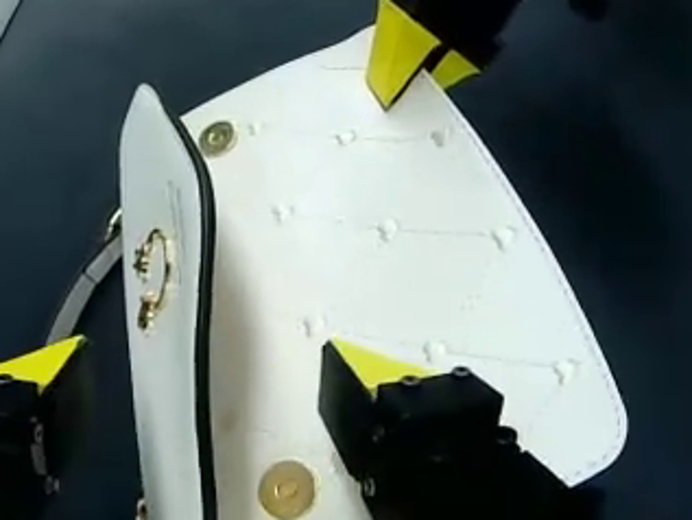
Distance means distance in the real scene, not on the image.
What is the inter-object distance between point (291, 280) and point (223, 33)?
24.0cm

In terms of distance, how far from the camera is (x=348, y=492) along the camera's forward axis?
11.3cm

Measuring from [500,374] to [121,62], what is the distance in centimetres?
34.2

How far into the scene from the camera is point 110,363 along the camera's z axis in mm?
202

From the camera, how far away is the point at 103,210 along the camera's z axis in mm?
245

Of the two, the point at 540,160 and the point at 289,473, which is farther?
the point at 540,160

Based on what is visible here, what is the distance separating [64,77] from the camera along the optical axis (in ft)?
1.030

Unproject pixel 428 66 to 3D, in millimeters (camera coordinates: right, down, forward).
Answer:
(39, -78, 182)

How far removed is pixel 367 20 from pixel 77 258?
24.7cm

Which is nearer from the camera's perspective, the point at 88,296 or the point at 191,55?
the point at 88,296

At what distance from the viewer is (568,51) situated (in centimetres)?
26.0

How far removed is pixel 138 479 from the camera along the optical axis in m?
0.177

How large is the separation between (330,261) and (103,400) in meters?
0.132

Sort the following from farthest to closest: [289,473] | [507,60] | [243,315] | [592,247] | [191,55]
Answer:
[191,55], [507,60], [592,247], [243,315], [289,473]

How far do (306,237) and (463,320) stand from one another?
0.063m

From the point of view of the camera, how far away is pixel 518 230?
0.151m

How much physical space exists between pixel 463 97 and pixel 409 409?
21.6 cm

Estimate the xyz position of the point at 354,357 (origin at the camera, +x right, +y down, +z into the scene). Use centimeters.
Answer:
(0.3, 2.2, 10.6)

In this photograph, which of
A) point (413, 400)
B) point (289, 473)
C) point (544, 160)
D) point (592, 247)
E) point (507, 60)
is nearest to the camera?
point (413, 400)

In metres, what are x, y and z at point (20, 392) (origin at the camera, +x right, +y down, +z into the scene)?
(-0.058, 0.028, 0.069)

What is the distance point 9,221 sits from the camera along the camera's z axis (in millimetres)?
249

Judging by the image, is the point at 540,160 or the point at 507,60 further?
the point at 507,60

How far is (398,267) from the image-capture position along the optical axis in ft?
0.510
